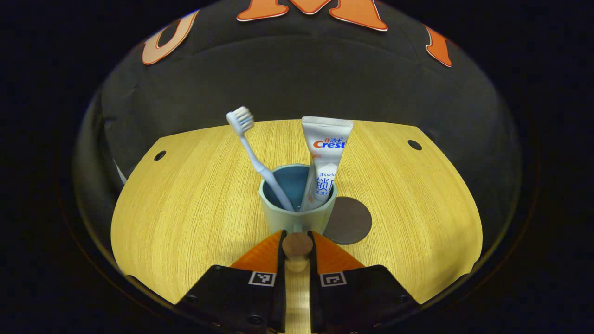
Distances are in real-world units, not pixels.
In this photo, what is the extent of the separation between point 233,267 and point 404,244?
1.005ft

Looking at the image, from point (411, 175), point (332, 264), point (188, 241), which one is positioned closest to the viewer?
point (332, 264)

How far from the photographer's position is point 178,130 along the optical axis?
497 mm

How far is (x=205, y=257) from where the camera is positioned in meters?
0.195

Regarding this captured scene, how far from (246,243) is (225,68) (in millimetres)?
558

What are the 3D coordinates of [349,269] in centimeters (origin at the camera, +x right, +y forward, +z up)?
(3.5, 7.4, -7.5)

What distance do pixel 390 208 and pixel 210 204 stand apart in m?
0.391

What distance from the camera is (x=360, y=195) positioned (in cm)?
29.4

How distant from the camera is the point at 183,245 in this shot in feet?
0.670

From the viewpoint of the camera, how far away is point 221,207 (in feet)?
0.907

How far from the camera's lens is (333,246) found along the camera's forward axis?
108 mm

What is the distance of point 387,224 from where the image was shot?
242 millimetres

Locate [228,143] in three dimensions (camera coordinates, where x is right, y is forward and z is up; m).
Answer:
(-0.220, 0.433, 0.102)

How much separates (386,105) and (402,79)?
16.3 cm

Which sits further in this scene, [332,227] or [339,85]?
[339,85]

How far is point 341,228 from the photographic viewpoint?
0.247 m

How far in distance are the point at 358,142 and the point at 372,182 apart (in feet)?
0.551

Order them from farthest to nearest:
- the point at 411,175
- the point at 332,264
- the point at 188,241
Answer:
the point at 411,175 → the point at 188,241 → the point at 332,264

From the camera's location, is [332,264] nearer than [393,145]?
Yes

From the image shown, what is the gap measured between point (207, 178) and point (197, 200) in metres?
0.073

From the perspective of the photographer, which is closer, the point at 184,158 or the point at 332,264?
the point at 332,264

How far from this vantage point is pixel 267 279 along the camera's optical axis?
0.064 m

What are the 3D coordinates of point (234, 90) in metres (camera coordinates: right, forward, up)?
(-0.216, 0.410, 0.318)
